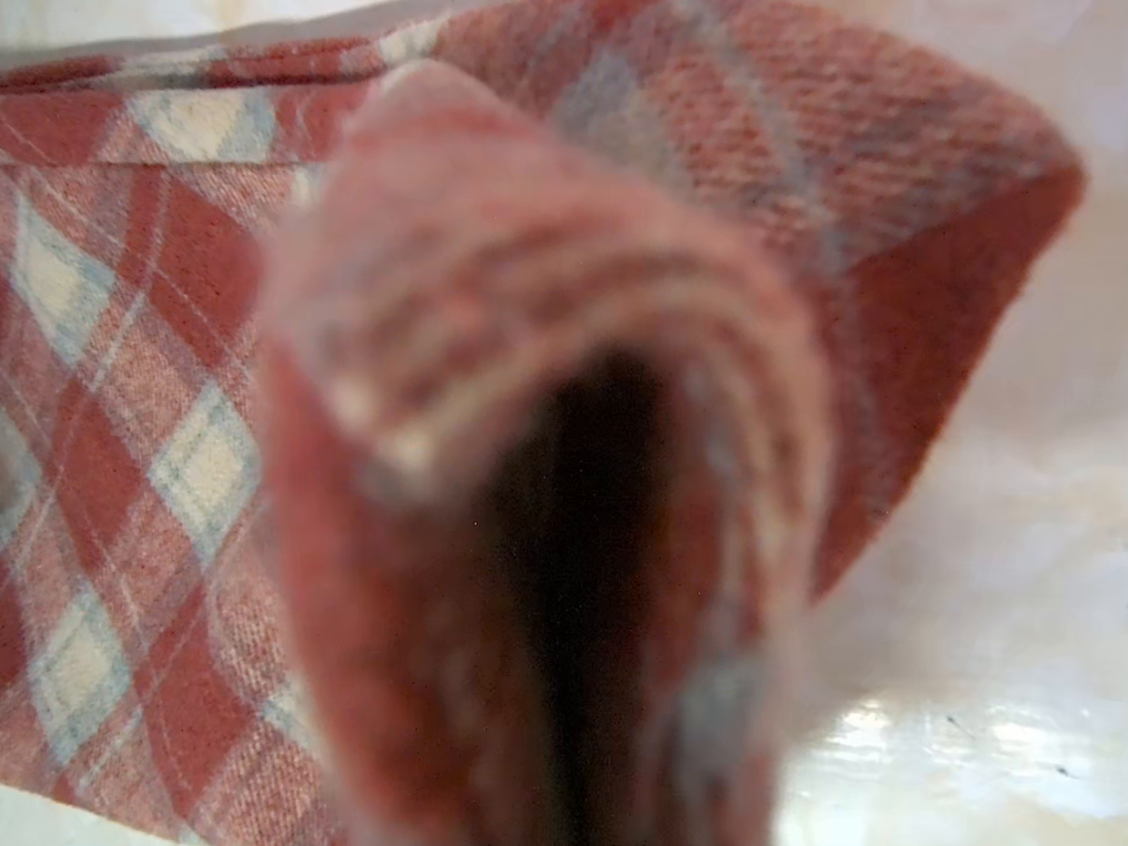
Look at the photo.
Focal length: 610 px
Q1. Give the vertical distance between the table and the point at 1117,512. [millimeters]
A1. 0 millimeters

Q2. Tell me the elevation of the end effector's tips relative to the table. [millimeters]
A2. 75 millimeters

